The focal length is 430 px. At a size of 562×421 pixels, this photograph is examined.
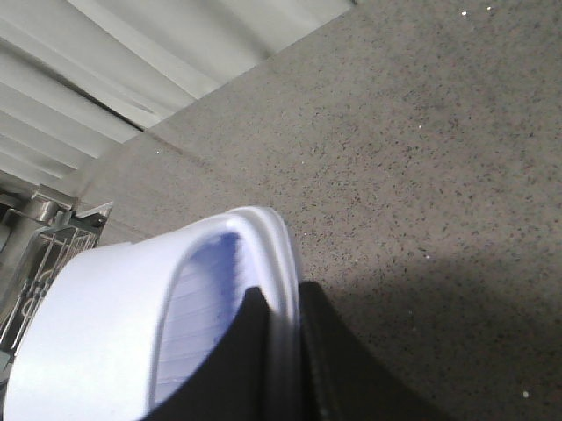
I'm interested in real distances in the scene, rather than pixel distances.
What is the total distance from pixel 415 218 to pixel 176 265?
0.243 m

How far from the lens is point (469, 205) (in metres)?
0.311

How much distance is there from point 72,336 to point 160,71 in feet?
2.238

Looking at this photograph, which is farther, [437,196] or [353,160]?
[353,160]

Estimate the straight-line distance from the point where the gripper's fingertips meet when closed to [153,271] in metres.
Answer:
0.052

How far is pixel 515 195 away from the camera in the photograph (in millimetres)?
290

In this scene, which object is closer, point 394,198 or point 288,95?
point 394,198

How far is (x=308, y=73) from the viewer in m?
0.561

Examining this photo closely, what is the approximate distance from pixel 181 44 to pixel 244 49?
0.100m

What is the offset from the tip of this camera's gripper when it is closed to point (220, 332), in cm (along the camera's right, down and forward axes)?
(-2.3, 1.5, 3.5)

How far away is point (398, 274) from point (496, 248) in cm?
7.2

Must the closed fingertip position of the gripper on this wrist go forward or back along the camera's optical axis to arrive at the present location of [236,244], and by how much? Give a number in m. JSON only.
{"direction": "forward", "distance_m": 0.026}

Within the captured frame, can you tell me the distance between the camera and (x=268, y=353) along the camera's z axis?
8.4 centimetres

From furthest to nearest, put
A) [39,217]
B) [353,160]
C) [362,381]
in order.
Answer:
[39,217] → [353,160] → [362,381]

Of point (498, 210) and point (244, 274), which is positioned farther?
point (498, 210)

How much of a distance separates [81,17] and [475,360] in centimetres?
72.0

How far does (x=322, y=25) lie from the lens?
59.2 cm

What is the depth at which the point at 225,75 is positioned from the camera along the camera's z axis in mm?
727

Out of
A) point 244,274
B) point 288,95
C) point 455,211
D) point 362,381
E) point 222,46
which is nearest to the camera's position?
point 362,381

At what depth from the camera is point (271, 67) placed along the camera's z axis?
64.7cm

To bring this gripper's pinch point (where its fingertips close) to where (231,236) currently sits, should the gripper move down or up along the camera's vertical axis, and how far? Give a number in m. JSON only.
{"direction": "up", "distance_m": 0.020}

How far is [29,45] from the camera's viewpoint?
2.503 feet

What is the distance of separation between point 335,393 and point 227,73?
0.705 metres

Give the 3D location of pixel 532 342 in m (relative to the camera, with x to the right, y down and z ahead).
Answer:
(0.140, 0.080, 0.245)

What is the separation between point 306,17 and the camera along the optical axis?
0.592 metres

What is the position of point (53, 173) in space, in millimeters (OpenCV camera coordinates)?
(-709, -87, 1329)

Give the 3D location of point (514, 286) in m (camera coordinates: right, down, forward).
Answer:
(0.140, 0.052, 0.265)
